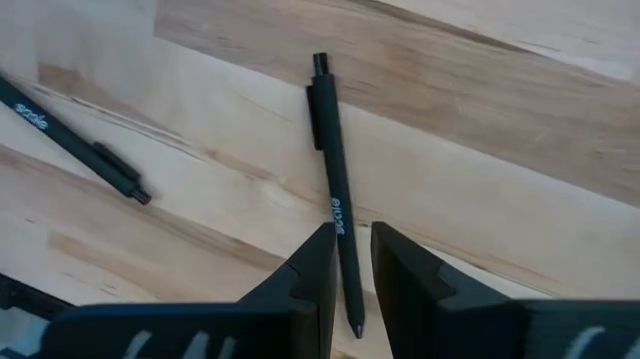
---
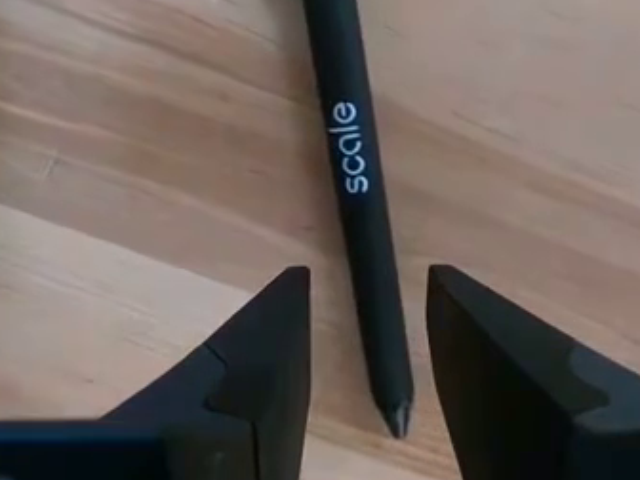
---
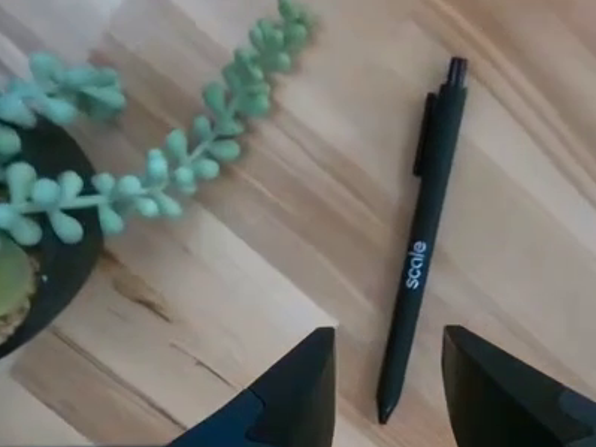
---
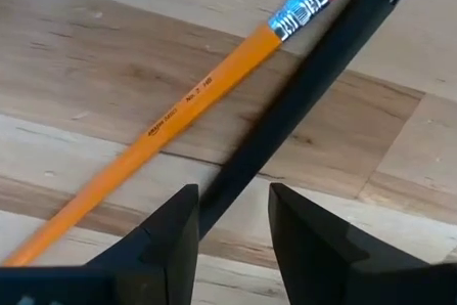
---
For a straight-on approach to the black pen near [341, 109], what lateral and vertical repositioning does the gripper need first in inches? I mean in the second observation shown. 0.2 inches left and 1.1 inches up in the gripper frame.
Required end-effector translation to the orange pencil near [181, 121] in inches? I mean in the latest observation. 0.7 inches left, 1.0 inches up and 0.1 inches forward.
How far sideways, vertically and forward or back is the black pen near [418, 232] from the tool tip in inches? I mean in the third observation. About 0.6 inches right, 0.1 inches up and 3.1 inches forward.
